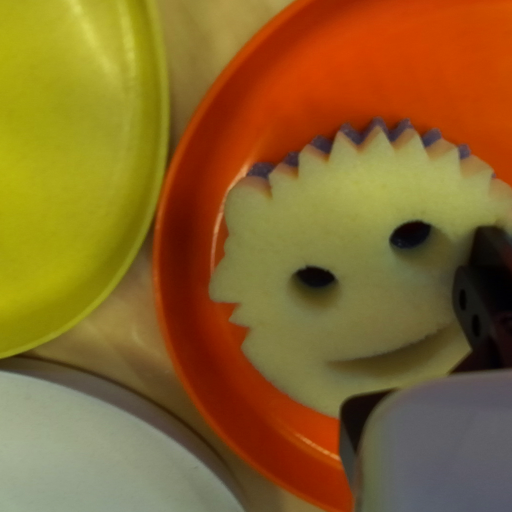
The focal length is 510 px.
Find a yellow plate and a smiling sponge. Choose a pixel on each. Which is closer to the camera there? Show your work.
Yellow plate: pixel (9, 107), depth ≈ 18.6 cm
Smiling sponge: pixel (354, 219), depth ≈ 15.2 cm
Comparison: 15.2 < 18.6
Closer to the camera: smiling sponge
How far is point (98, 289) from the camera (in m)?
0.195
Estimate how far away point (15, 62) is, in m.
0.179
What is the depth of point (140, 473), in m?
0.268
